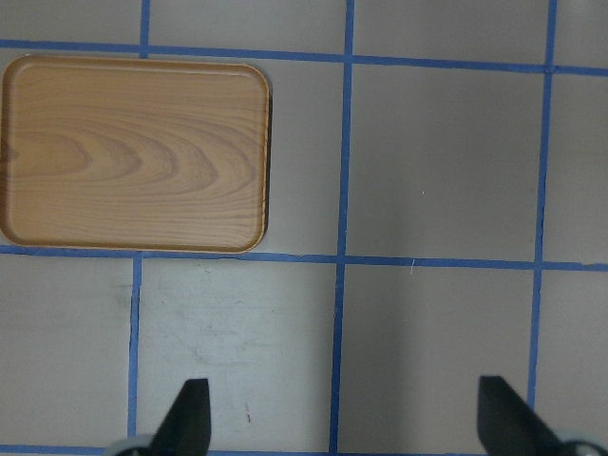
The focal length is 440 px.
how much farther is the point at (287, 335) compared to the point at (203, 384)
Answer in cm. Number only. -> 38.9
